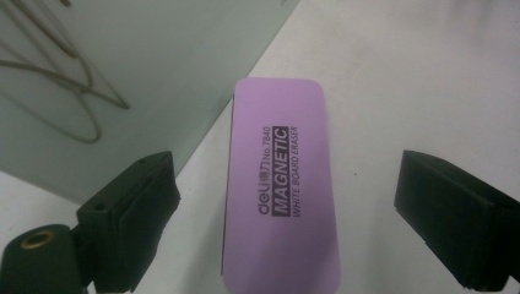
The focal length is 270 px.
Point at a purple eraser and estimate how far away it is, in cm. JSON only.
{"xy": [280, 260], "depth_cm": 11.4}
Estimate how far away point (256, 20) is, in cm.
18.0
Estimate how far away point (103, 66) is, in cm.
10.5
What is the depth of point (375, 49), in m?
0.20
